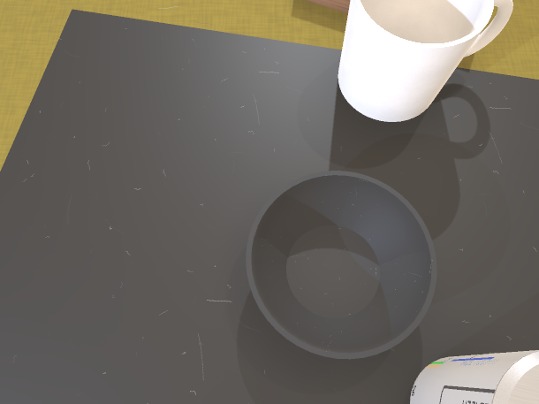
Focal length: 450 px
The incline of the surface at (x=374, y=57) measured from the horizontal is 88 degrees.
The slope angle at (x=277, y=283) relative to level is 50 degrees.
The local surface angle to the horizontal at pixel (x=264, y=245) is 59 degrees.
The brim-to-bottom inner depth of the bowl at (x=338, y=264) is 4 cm.
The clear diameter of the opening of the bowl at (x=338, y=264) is 11 cm.
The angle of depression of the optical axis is 70 degrees.
